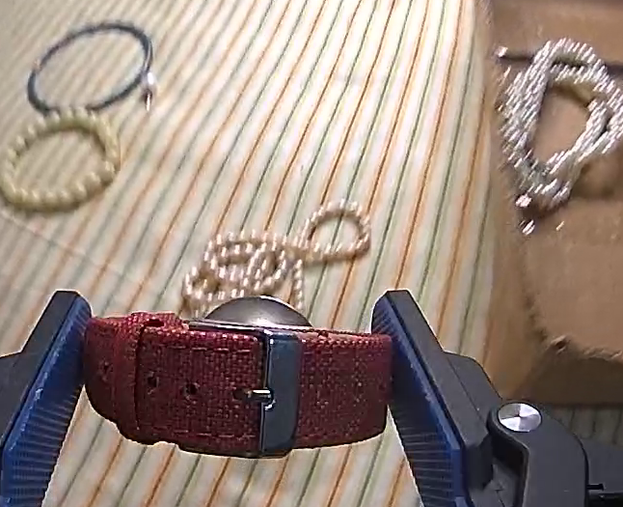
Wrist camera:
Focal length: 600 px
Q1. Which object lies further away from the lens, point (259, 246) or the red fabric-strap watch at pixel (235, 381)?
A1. point (259, 246)

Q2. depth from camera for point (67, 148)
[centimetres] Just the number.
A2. 25.9

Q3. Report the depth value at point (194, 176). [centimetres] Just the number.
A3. 24.7

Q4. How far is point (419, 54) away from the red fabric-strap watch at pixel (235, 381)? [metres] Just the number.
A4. 0.231

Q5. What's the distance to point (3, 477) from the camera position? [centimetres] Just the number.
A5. 6.9

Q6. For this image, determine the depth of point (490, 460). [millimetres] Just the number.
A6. 81

